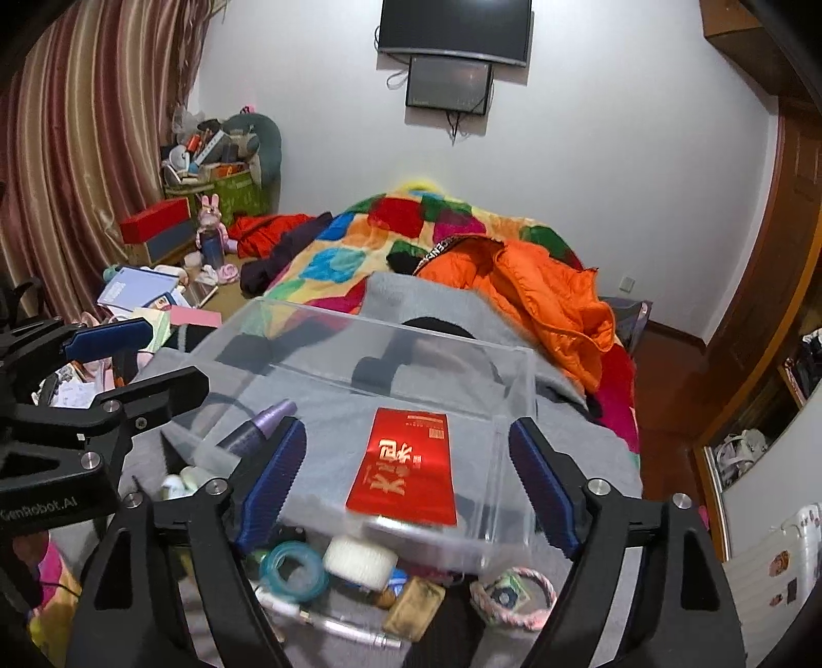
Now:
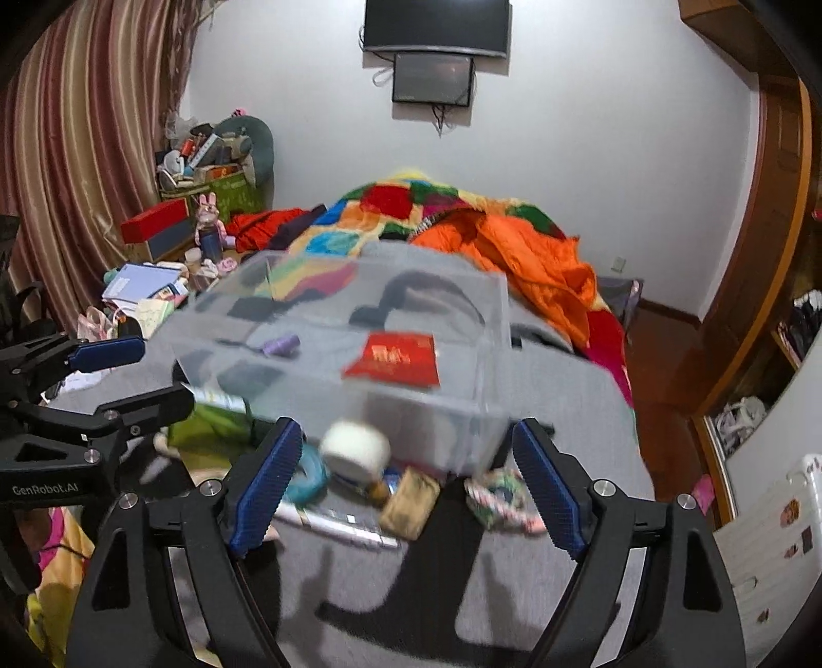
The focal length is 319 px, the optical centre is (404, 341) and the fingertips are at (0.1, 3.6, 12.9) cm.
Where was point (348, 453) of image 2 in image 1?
[351, 575]
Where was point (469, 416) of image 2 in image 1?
[481, 551]
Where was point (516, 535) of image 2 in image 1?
[516, 630]
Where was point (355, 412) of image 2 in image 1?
[360, 530]
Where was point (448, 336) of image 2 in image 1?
[462, 405]
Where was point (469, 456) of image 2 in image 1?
[478, 568]
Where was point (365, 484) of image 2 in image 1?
[369, 589]
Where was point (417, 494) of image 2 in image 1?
[423, 602]
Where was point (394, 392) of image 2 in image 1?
[404, 528]
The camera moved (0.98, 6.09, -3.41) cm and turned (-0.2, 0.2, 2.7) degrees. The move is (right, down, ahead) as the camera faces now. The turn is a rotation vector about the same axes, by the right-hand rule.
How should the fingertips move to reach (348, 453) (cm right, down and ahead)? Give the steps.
Same point in image 1: (351, 575)
Lens distortion: too large to triangulate
Depth ≈ 16.6 cm
Right of the camera ≈ -3.1 cm
Down from the camera ≈ 6.2 cm
Offset = (right, down, depth) - fingertips = (-3.1, 6.2, 16.6) - (0.1, 3.6, 12.9) = (-3.2, 2.6, 3.7) cm
Between the fingers? no
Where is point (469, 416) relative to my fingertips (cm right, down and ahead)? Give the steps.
Same point in image 1: (481, 551)
Lens distortion: too large to triangulate
Depth ≈ 15.9 cm
Right of the camera ≈ 3.3 cm
Down from the camera ≈ 3.9 cm
Offset = (right, down, depth) - fingertips = (3.3, 3.9, 15.9) - (0.1, 3.6, 12.9) = (3.2, 0.3, 3.0) cm
Between the fingers? no
